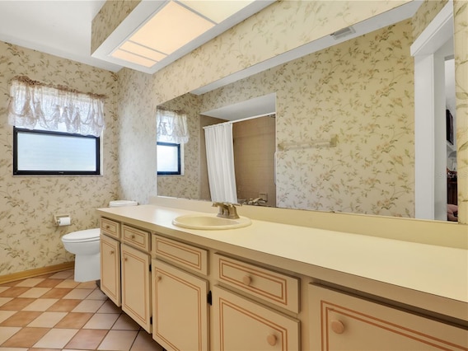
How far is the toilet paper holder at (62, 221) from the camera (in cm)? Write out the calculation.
Opposite edges: (54, 220), (71, 220)
Real size: about 19.6 cm
Size in the image = 71 - 54 = 17 px
Focal length: about 250 px
Distance from the camera = focal length * real size / size in the image = 250 * 19.6 / 17 = 288.2 cm
